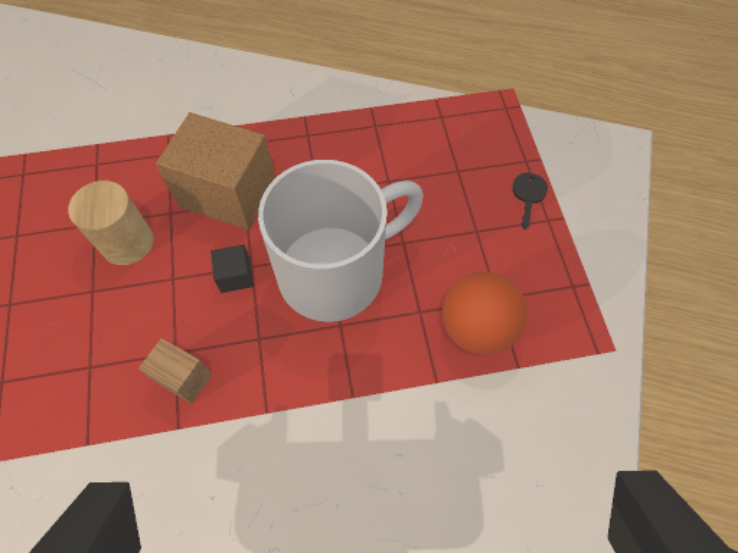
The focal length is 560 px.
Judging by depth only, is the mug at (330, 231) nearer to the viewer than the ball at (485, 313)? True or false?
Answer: false
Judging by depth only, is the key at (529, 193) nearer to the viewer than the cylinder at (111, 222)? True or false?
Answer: false
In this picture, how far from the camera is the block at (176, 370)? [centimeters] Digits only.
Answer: 35.9
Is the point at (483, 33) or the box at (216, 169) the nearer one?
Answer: box at (216, 169)
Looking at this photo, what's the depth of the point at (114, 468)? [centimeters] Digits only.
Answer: 36.4
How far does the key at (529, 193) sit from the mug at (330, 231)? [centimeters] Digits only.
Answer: 16.5
